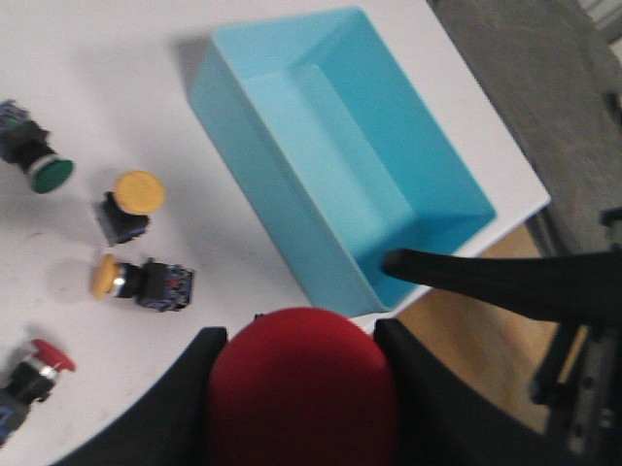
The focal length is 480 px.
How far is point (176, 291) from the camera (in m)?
0.415
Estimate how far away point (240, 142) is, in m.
0.491
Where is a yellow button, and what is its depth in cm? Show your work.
Pixel: (139, 193)
Endpoints: (113, 192), (164, 192)
Apparent size = 164 - 113 = 51 px
Physical size ≈ 3.9 cm
Distance = focal length * physical size / apparent size = 480 * 3.9 / 51 = 36.7 cm
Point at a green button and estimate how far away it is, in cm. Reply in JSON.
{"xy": [52, 174], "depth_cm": 40.1}
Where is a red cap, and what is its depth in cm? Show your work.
Pixel: (49, 353)
Endpoints: (31, 343), (75, 370)
Apparent size = sqrt((75 - 31)^2 + (370 - 343)^2) = 52 px
Physical size ≈ 3.6 cm
Distance = focal length * physical size / apparent size = 480 * 3.6 / 52 = 33.2 cm
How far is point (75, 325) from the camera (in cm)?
39.1
